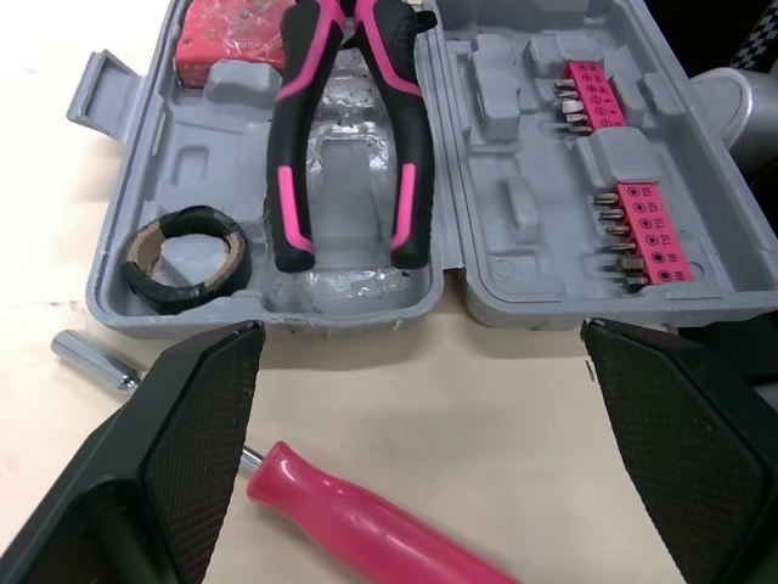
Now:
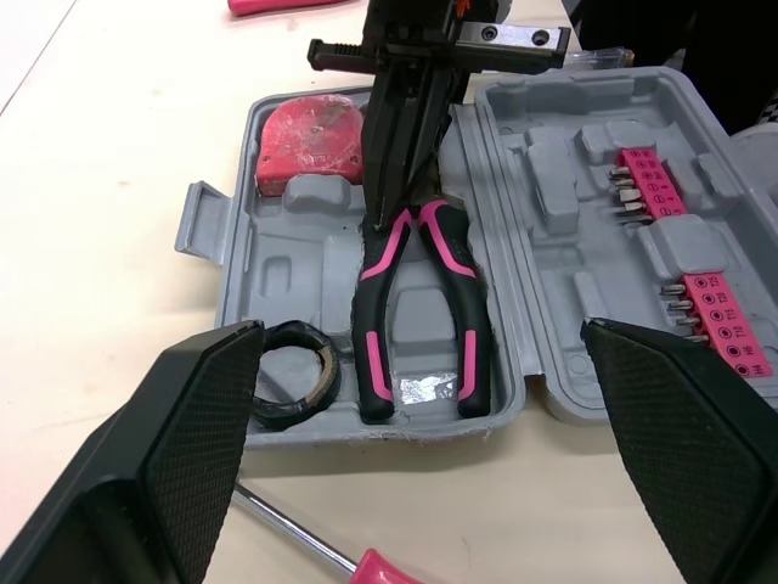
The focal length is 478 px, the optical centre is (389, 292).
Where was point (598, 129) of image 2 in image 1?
[547, 40]
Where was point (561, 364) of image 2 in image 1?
[484, 263]
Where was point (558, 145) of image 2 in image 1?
[504, 51]
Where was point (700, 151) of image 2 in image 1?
[647, 71]
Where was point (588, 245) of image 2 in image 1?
[526, 155]
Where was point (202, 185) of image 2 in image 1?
[106, 55]
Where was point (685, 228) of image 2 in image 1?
[623, 139]
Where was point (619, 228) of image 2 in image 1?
[559, 141]
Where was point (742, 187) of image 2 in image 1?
[683, 106]
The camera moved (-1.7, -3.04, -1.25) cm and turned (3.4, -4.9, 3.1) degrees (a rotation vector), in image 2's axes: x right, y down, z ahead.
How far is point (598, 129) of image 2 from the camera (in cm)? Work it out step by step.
Match in image 1: (547, 40)
Lens distortion: small
With the camera's turn undone = (547, 40) rotated by (-3.4, 4.9, -3.1) degrees = (575, 59)
Shift in y = 59 - 129 = -70 px
Pixels from centre = 59 - 292 = -233 px
Depth = (focal length * move down - pixels from centre * move ahead) / shift = (478 * (-3.04) - (-233) * (-1.25)) / (-70) = (-1453.12 - 291.25) / (-70) = -1744.37 / (-70) = 24.9 cm
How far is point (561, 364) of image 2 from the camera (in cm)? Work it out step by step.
Match in image 1: (484, 263)
Lens distortion: small
With the camera's turn undone = (484, 263) rotated by (-3.4, 4.9, -3.1) degrees = (526, 285)
Shift in y = 285 - 364 = -79 px
Pixels from centre = 285 - 292 = -7 px
Depth = (focal length * move down - pixels from centre * move ahead) / shift = (478 * (-3.04) - (-7) * (-1.25)) / (-79) = (-1453.12 - 8.75) / (-79) = -1461.87 / (-79) = 18.5 cm
